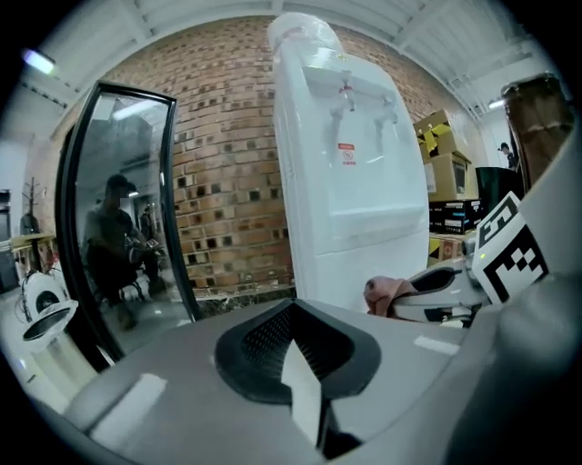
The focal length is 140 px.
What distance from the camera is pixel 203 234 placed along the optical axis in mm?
560

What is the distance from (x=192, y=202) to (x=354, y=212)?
64.4 cm

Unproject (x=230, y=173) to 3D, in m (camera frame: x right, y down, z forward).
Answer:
(-0.257, -0.257, 0.551)

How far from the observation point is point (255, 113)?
53.2 cm

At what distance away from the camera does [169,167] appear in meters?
0.374

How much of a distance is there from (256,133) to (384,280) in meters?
0.703

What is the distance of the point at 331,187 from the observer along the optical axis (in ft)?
0.717

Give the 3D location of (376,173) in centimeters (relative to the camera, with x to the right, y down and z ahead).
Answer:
(17.1, -11.5, 23.3)

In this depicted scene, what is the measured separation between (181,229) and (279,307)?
670mm

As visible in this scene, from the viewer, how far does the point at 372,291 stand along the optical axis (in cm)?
15.6

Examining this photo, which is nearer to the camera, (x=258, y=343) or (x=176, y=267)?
(x=258, y=343)

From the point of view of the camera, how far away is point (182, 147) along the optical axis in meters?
0.499

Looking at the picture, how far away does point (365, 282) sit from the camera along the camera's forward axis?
21.6cm

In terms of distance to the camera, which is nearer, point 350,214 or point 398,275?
point 350,214

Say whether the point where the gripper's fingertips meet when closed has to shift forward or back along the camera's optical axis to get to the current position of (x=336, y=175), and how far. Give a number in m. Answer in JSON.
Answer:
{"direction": "forward", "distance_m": 0.109}

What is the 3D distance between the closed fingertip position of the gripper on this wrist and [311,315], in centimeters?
3.1

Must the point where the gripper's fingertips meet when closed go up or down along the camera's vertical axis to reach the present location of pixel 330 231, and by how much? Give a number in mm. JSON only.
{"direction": "up", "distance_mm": 54}

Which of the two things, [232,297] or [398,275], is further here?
[232,297]

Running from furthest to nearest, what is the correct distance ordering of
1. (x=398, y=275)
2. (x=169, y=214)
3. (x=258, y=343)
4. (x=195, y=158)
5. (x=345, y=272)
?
(x=195, y=158) > (x=169, y=214) > (x=398, y=275) > (x=345, y=272) > (x=258, y=343)

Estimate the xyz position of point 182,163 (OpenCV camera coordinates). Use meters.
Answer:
(-0.501, -0.321, 0.509)

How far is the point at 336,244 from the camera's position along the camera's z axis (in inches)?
7.83

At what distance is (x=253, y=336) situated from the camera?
6.2cm

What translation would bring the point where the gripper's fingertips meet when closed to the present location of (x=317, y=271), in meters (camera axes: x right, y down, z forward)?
(0.035, 0.007, 0.091)

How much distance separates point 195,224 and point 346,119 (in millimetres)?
657

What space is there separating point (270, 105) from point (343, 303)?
83.8 cm

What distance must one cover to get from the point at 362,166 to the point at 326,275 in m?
0.209

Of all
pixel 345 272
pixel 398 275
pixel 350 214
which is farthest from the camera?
pixel 398 275
